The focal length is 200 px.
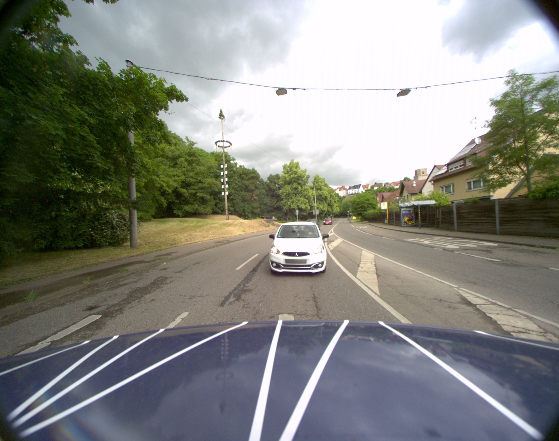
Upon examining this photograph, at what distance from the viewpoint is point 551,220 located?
8.96 metres

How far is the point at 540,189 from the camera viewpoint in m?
9.30

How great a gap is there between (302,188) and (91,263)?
4076 cm

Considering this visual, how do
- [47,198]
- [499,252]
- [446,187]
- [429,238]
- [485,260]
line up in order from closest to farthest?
1. [47,198]
2. [485,260]
3. [499,252]
4. [429,238]
5. [446,187]

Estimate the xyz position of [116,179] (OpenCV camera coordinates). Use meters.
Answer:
(-5.50, -1.44, 6.60)

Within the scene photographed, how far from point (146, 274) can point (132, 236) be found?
4.59 metres

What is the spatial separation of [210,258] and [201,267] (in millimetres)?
1746

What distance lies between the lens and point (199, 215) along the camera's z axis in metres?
42.1

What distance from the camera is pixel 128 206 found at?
7876mm

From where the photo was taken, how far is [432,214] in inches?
767

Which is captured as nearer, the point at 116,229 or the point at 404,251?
the point at 404,251

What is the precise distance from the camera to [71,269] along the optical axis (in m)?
6.99

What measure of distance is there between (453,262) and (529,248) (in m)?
4.38

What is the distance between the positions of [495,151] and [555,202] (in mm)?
3935

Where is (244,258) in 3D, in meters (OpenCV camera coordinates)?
(-1.62, 1.60, 8.90)

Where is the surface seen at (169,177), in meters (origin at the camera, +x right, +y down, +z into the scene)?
(-14.12, -5.72, 24.86)

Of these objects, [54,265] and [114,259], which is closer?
[54,265]

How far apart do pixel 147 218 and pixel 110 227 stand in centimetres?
1327

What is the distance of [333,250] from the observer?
1031 centimetres

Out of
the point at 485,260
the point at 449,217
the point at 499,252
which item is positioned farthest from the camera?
the point at 449,217

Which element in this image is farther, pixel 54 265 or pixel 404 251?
pixel 404 251

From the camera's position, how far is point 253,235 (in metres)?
19.8

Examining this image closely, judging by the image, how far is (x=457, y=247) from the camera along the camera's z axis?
9.61 metres
